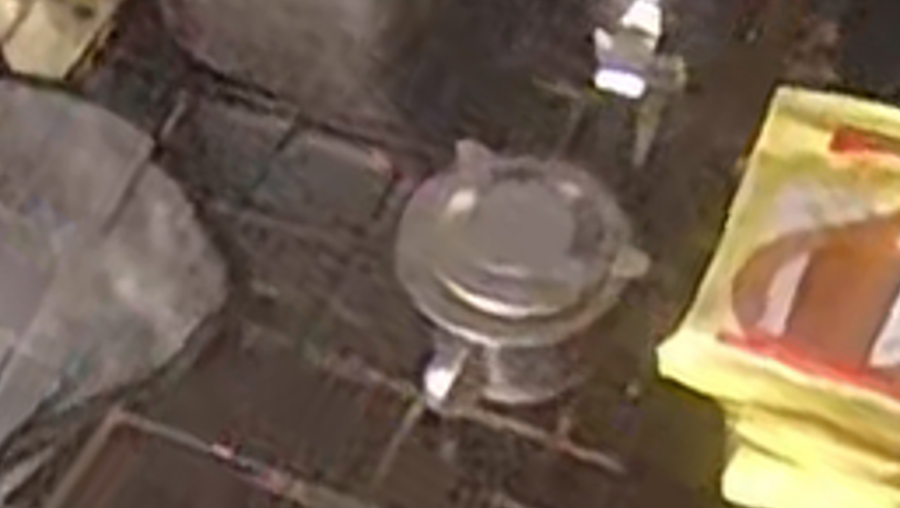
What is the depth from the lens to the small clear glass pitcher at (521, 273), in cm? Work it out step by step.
Edge pixels: (515, 153), (515, 407)
Physical span across the view ≈ 9.0 cm
Span in pixels = 407 - 153 = 254 px
Focal length ≈ 2150 px
Distance = focal length × physical span / span in pixels = 2150 × 9.0 / 254 = 76.2 cm
